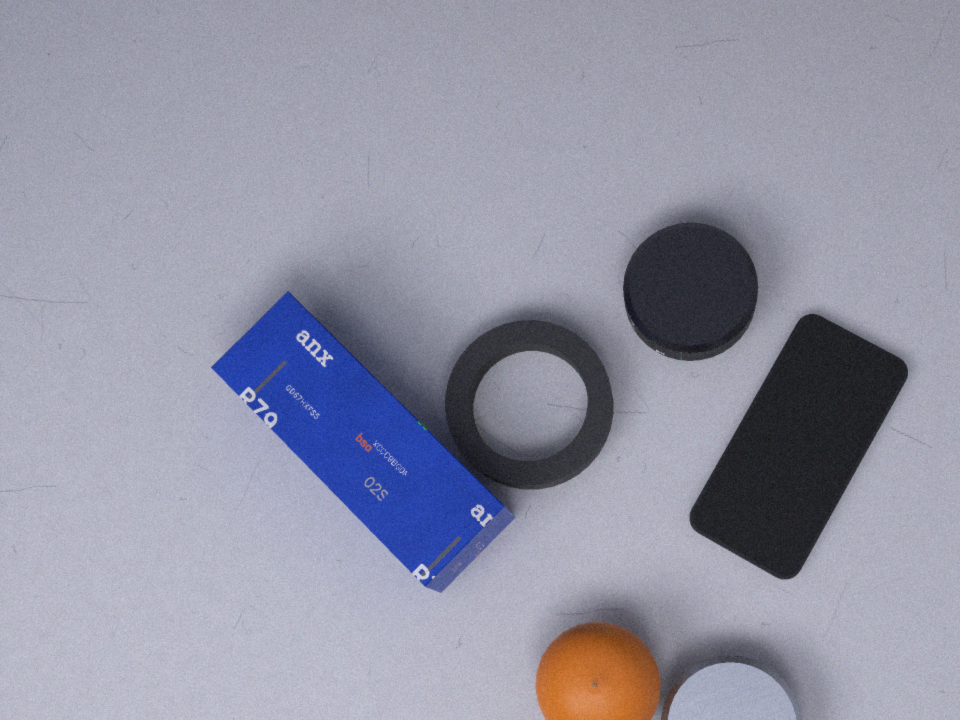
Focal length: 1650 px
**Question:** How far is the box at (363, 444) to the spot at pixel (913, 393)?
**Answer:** ~13.8 inches

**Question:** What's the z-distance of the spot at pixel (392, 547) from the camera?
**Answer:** ~39.4 inches

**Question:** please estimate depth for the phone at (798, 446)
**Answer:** ~41.1 inches

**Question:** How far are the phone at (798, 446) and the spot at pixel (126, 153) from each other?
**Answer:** ~19.6 inches

